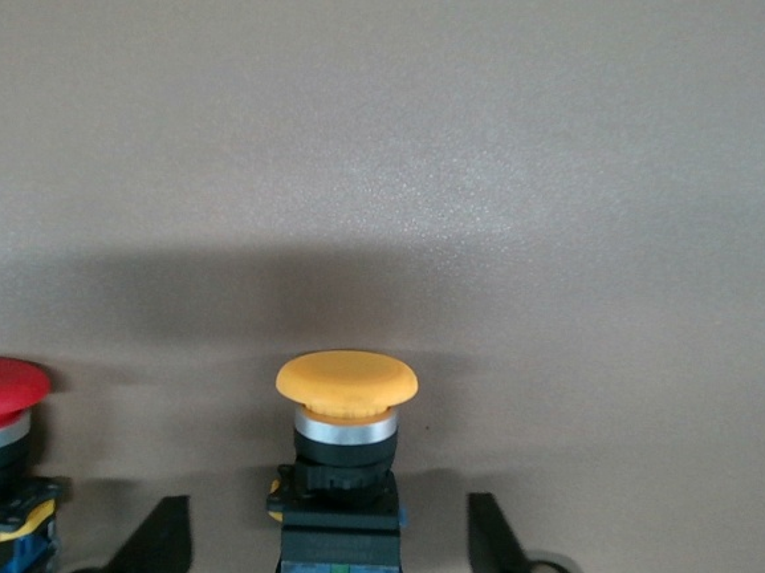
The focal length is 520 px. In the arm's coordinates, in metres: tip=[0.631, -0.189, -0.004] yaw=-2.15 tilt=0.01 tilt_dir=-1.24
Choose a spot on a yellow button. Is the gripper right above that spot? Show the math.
Yellow button: at (346, 452)
Going straight down, the gripper lands at: (328, 507)
Error right in the picture ≈ 0.007 m
Error up in the picture ≈ 0.026 m
Picture right, in the arm's axes = (cos(yaw), sin(yaw)) = (cos(-2.15), sin(-2.15)) = (-0.547, -0.837)
Picture up, in the arm's axes = (-sin(yaw), cos(yaw)) = (0.837, -0.547)
Move = error right · picture right + error up · picture up = 0.007 · (-0.547, -0.837) + 0.026 · (0.837, -0.547) = (0.018, -0.020) m
Target = tip + move = (0.631, -0.189) + (0.018, -0.020) = (0.649, -0.209) m
Length of the move = √(0.018² + (-0.020)²) = 0.027 m
Lined up (within 0.02 m)? 0.027 ≥ 0.02, so no
